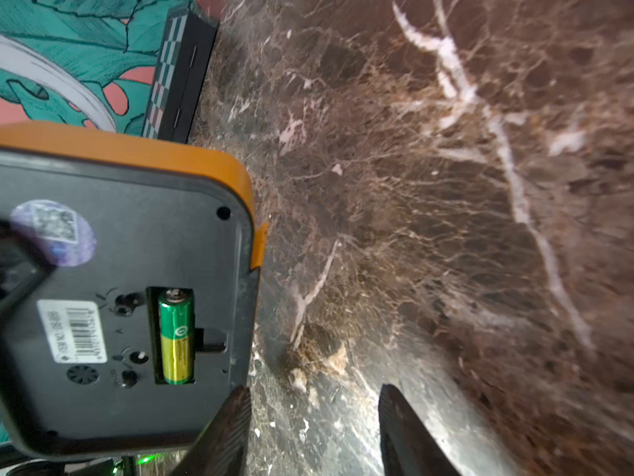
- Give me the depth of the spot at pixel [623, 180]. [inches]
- 3.1 inches
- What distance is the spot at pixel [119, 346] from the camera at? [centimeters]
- 10.4 centimeters
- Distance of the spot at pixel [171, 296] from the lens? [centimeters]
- 9.8 centimeters
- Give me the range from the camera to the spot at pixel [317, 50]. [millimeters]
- 192 millimeters
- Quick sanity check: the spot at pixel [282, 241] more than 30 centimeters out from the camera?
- no
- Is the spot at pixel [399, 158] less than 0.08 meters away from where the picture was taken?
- no
